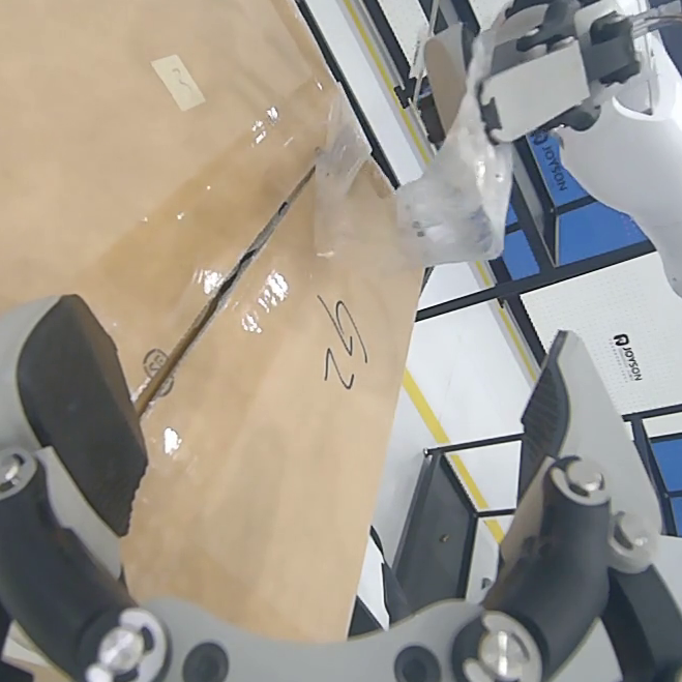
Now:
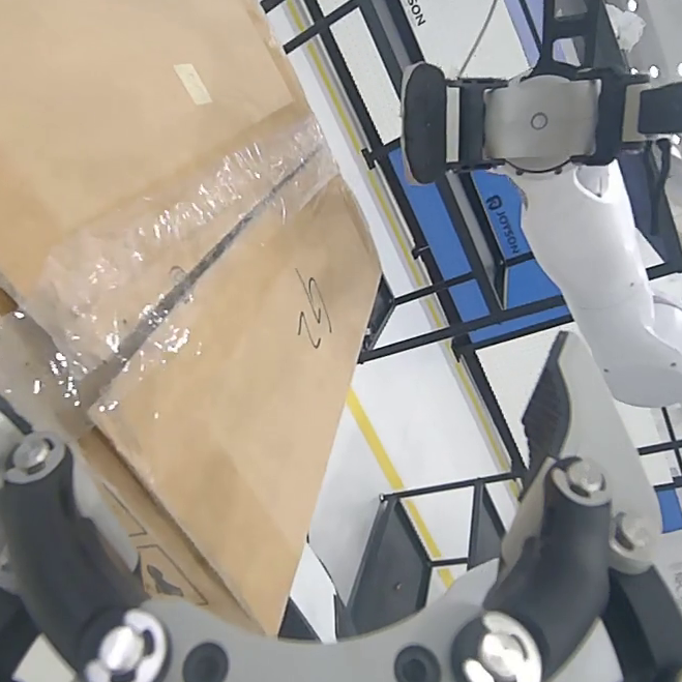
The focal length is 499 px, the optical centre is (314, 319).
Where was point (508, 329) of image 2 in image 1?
[559, 274]
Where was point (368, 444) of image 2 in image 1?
[413, 402]
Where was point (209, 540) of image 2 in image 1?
out of view
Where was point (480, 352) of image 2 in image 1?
[526, 297]
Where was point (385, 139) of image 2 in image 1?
[417, 74]
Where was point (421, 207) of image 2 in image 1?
hidden
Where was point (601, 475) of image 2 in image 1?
on the gripper
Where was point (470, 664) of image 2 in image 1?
on the gripper
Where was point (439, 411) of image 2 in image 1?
[482, 360]
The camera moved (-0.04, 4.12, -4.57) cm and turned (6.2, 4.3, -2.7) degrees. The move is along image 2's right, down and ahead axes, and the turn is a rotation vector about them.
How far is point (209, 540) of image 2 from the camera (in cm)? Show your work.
In image 1: out of view, so can't triangulate
Estimated depth ≈ 16.7 cm
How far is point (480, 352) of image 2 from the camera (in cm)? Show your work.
In image 1: (526, 297)
Lens distortion: small
With the camera's turn undone = (526, 297) rotated by (-6.2, -4.3, 2.7) degrees = (483, 360)
Disparity in y = 360 - 352 = 8 px, too small to triangulate
Estimated depth ≈ 336.0 cm
